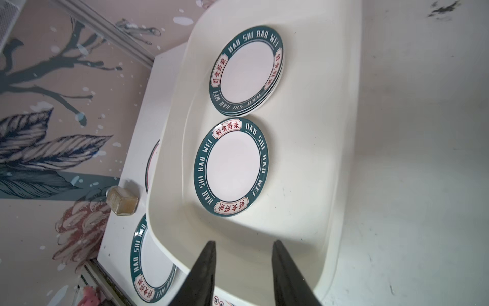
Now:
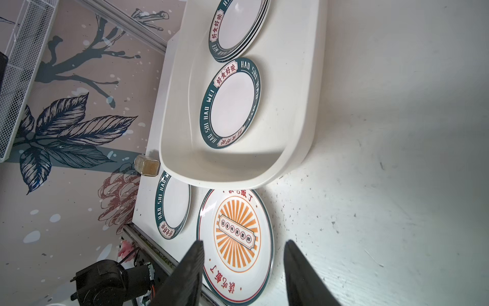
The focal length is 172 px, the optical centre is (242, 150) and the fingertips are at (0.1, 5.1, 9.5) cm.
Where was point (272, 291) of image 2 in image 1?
out of view
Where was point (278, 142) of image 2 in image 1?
[285, 227]
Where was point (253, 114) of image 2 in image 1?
[259, 190]
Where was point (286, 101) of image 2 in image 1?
[295, 185]
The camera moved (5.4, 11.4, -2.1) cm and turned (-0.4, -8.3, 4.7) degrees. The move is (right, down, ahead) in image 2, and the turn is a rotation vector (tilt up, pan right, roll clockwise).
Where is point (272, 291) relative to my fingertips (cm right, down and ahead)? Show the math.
Same point in image 1: out of view, so can't triangulate
Depth ≈ 23.9 cm
Right of the camera ≈ 4.1 cm
Down from the camera ≈ 18.3 cm
Offset = (right, down, depth) - fingertips = (4.1, 18.3, 23.9) - (0.1, 5.1, 9.5) = (4.0, 13.2, 14.4) cm
Between the fingers? no
